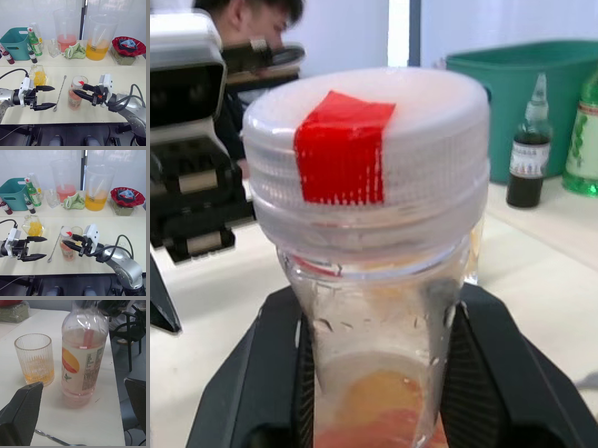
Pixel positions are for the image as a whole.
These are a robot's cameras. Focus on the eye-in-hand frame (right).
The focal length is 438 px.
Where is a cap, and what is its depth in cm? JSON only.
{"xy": [366, 149], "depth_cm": 5.6}
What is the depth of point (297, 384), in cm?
6.2
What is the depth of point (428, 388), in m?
0.08
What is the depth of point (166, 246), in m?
0.22
